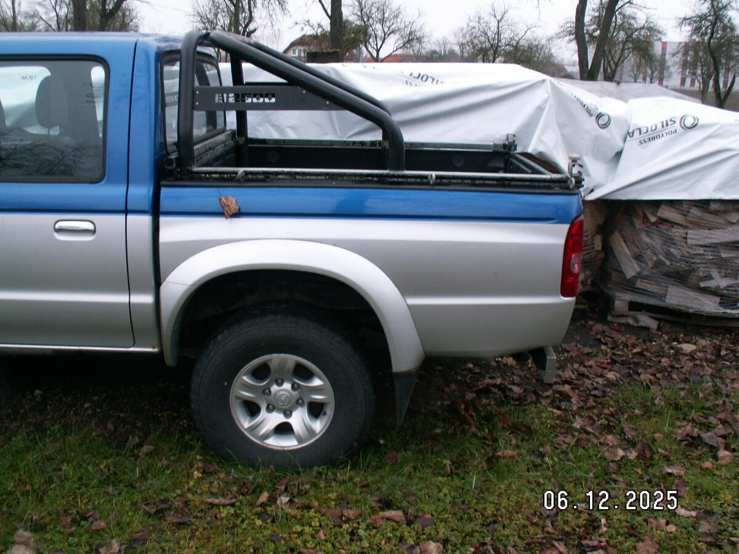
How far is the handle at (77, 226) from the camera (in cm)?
276.4
